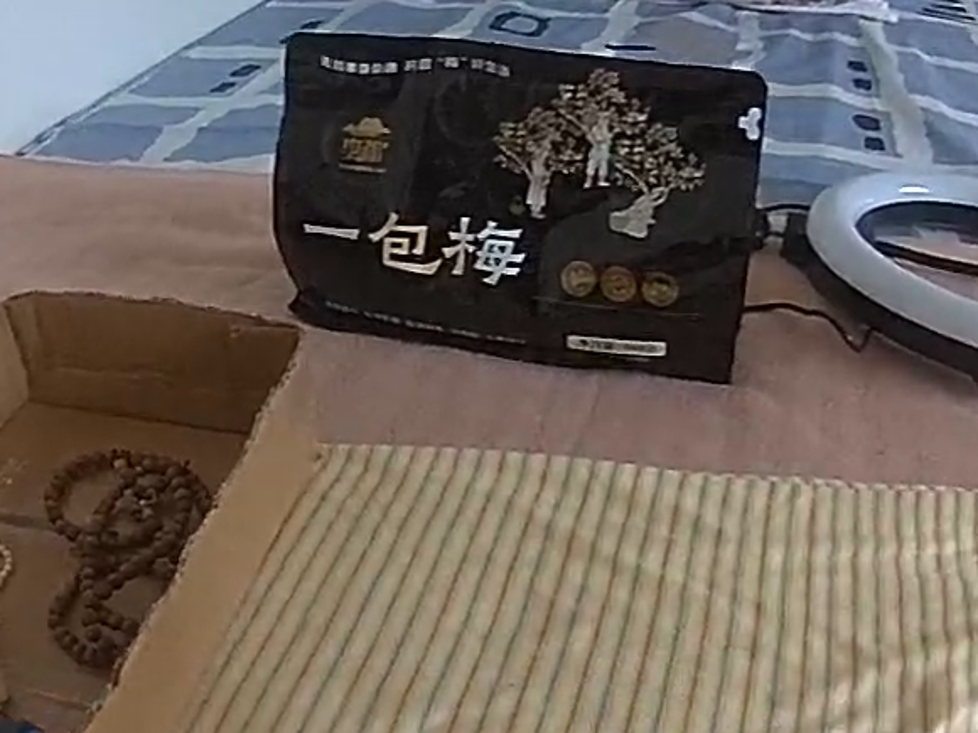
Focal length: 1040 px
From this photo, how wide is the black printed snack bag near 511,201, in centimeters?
15.0cm
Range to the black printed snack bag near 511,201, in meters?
0.486m
